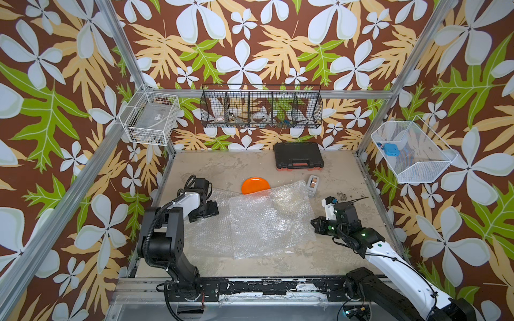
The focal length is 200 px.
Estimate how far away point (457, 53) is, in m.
0.66
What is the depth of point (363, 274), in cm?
67.0
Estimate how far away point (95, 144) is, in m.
0.66
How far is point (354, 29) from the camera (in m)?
0.76
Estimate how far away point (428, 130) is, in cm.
76.2
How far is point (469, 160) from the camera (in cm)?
61.2
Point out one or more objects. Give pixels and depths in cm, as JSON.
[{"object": "black wire basket", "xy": [226, 106], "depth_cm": 98.3}, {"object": "black tool case", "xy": [291, 156], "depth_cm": 120.8}, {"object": "blue small object", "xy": [392, 149], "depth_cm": 87.4}]
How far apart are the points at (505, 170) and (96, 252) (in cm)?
124.8
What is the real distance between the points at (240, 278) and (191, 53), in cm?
95.1
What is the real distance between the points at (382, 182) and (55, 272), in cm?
134.7
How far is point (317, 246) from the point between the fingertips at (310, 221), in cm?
12.7
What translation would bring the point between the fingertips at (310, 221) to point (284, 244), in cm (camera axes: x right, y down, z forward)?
-10.8, 9.7, -0.2
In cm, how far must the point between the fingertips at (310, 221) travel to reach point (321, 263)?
18.0
